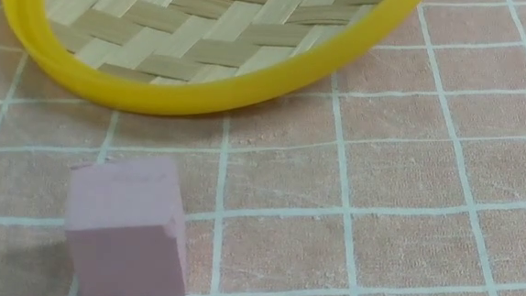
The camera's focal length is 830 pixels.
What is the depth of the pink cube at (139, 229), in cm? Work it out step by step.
True size ≈ 3.7 cm
Edge pixels: (65, 236), (184, 226)
Apparent size = √((184 - 65)² + (236 - 226)²) = 119 px
Depth = focal length × true size / apparent size = 830 × 3.7 / 119 = 25.8 cm
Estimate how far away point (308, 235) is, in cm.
30.7
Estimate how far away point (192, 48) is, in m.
0.382
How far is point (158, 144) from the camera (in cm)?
34.6
